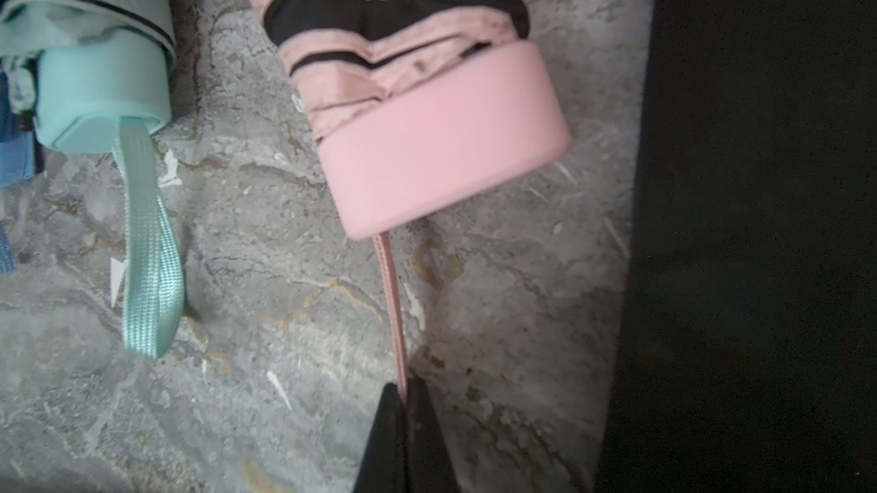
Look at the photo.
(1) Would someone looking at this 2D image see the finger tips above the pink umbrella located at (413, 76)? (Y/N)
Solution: N.
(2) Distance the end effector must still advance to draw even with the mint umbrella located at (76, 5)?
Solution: 4.5cm.
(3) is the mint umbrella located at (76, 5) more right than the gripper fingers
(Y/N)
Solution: N.
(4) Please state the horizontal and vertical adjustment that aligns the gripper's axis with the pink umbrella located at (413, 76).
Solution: Right by 0.0cm, up by 7.8cm.
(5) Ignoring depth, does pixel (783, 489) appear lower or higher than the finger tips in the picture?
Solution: Lower.
